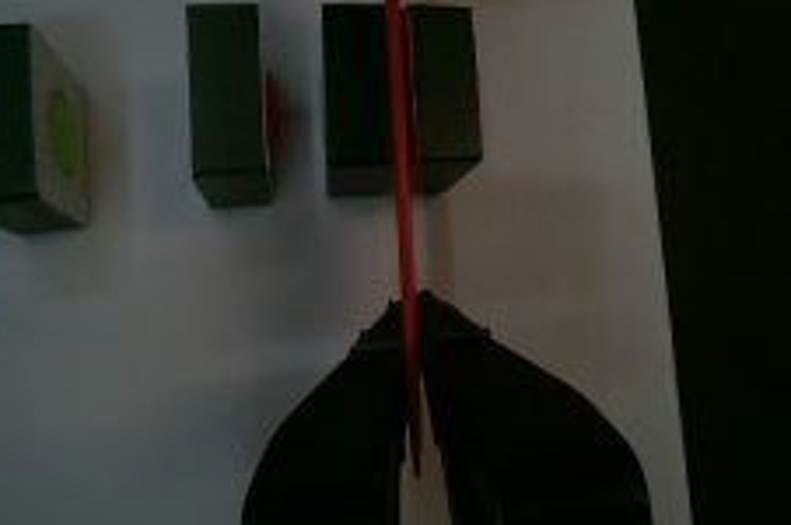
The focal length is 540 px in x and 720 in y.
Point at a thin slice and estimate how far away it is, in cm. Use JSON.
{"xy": [232, 103], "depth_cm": 12.7}
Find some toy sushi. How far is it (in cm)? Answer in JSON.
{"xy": [358, 99], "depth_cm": 13.3}
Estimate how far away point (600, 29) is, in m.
0.18
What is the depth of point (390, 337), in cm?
11.9
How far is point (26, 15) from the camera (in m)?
0.16
